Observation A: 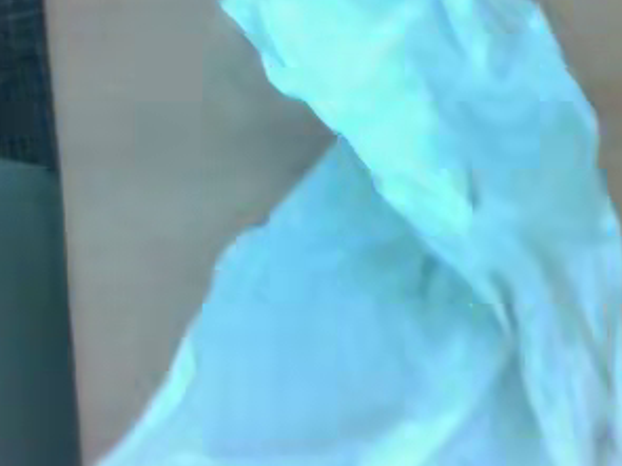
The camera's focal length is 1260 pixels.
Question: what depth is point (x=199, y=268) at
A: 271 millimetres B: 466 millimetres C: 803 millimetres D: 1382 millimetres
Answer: A

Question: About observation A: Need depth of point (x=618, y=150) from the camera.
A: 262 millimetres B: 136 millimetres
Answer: A

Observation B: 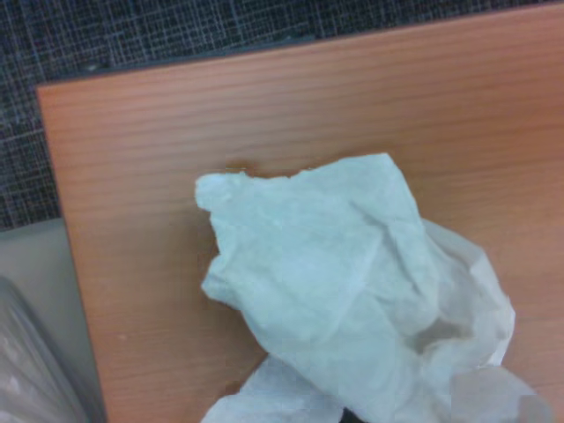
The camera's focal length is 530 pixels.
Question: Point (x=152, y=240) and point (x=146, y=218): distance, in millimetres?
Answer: 6 millimetres

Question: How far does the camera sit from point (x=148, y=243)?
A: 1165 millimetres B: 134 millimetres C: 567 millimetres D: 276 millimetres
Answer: B

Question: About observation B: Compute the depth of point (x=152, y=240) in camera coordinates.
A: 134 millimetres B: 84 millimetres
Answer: A

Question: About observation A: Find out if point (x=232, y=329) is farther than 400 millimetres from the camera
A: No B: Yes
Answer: A

